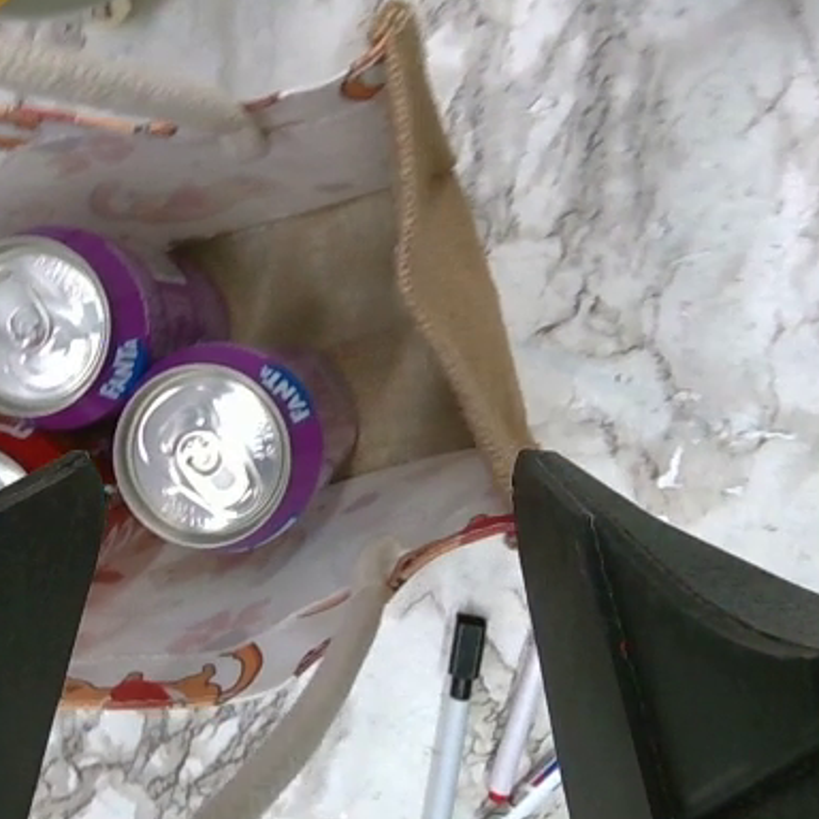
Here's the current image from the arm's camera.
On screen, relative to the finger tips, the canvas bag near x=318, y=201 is higher.
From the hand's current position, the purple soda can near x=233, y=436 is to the left.
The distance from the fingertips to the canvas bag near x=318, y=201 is 206 millimeters.
